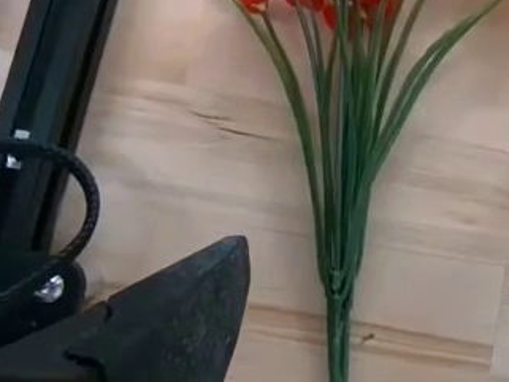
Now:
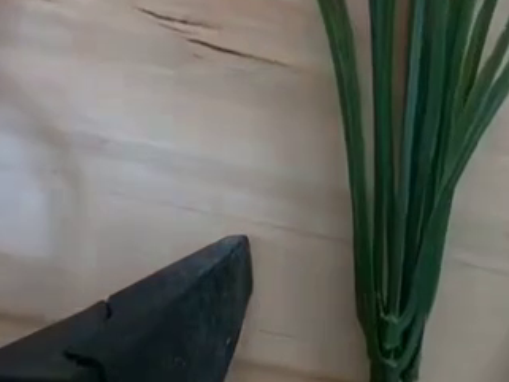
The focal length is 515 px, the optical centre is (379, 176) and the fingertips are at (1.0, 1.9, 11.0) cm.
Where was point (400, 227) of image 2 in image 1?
[342, 226]
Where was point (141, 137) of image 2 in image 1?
[194, 183]
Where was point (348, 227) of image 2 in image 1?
[311, 228]
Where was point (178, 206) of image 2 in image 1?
[213, 222]
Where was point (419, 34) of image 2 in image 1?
[342, 114]
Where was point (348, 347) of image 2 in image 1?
[314, 293]
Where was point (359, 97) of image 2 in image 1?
[316, 155]
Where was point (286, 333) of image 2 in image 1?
[278, 288]
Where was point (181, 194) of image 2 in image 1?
[216, 214]
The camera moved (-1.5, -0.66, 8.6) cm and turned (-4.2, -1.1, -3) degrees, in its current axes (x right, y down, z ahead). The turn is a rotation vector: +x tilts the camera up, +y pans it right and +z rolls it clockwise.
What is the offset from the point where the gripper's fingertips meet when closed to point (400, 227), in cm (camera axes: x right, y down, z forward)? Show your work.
Match in image 1: (342, 226)
Lens distortion: small
Without the rotation = (342, 226) rotated by (4.2, 1.1, 3) degrees = (350, 186)
Disparity in x = 350 - 400 = -50 px
Pixels from centre = 350 - 379 = -29 px
Depth = (focal length × move right - pixels from centre × move ahead) / disparity = (515 × (-1.5) - (-29) × 8.6) / (-50) = (-772.5 - (-249.4)) / (-50) = -523.1 / (-50) = 10.5 cm
Right of the camera = (x - centre x) × depth / focal length = (400 - 379) × 10.5 / 515 = 0.4 cm
Down from the camera = (y - centre y) × depth / focal length = (227 - 176) × 10.5 / 515 = 1.0 cm
Offset = (right, down, depth) - fingertips = (0.4, 1.0, 10.5) - (1.0, 1.9, 11.0) = (-0.6, -0.9, -0.5) cm
If I closed now, would that point be between the fingertips? yes
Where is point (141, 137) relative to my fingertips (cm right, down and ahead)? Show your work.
Match in image 1: (194, 183)
Lens distortion: small
Without the rotation = (194, 183) rotated by (4.2, 1.1, 3) degrees = (206, 136)
Disparity in x = 206 - 141 = 65 px
Pixels from centre = 206 - 379 = -173 px
Depth = (focal length × move right - pixels from centre × move ahead) / disparity = (515 × (-1.5) - (-173) × 8.6) / 65 = (-772.5 - (-1487.8)) / 65 = 715.3 / 65 = 11.0 cm
Right of the camera = (x - centre x) × depth / focal length = (141 - 379) × 11.0 / 515 = -5.1 cm
Down from the camera = (y - centre y) × depth / focal length = (137 - 176) × 11.0 / 515 = -0.8 cm
Offset = (right, down, depth) - fingertips = (-5.1, -0.8, 11.0) - (1.0, 1.9, 11.0) = (-6.1, -2.7, 0.0) cm
If I closed now, would that point be between the fingertips? no
